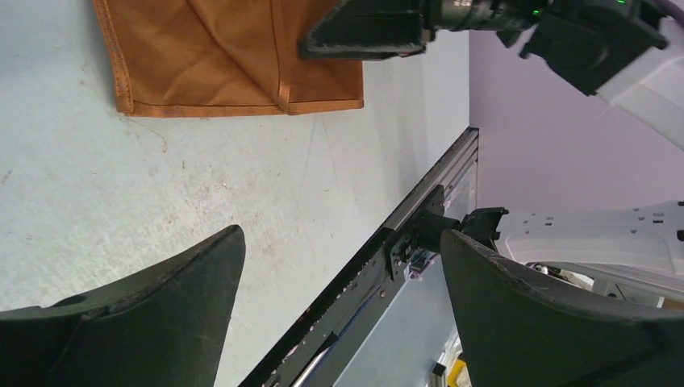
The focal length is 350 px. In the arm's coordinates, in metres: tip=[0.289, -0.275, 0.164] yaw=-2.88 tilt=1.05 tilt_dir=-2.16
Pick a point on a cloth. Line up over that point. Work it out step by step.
Cloth: at (207, 62)
Where the gripper would land: (164, 185)
Gap right in the image ≈ 0.041 m
Gap up in the image ≈ 0.083 m
Image right, in the arm's axes = (cos(yaw), sin(yaw)) = (cos(-2.88), sin(-2.88)) = (-0.966, -0.259)
Image up, in the arm's axes = (-sin(yaw), cos(yaw)) = (0.259, -0.966)
Move = gap right · image right + gap up · image up = 0.041 · (-0.966, -0.259) + 0.083 · (0.259, -0.966) = (-0.018, -0.091) m
New position = tip + move = (0.289, -0.275) + (-0.018, -0.091) = (0.271, -0.366) m
Distance to move = √((-0.018)² + (-0.091)²) = 0.093 m
Lined up before the move (within 0.02 m)? 0.093 ≥ 0.02, so no
